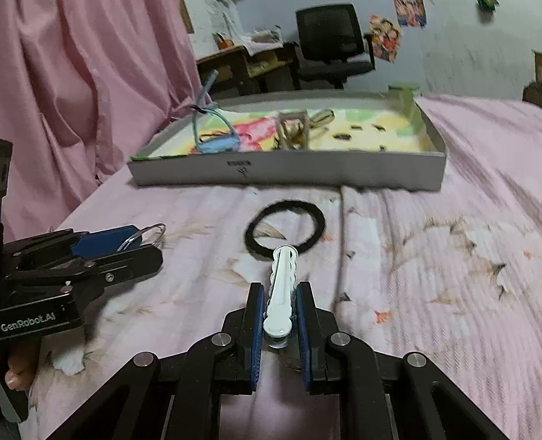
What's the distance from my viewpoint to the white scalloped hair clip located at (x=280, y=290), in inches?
4.5 inches
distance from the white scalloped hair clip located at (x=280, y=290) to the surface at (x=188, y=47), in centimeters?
109.7 centimeters
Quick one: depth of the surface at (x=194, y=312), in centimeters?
12.5 centimeters
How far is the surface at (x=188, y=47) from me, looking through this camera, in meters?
0.835 meters
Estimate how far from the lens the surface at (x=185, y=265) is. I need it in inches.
6.0 inches
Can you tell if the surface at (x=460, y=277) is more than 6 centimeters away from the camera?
yes
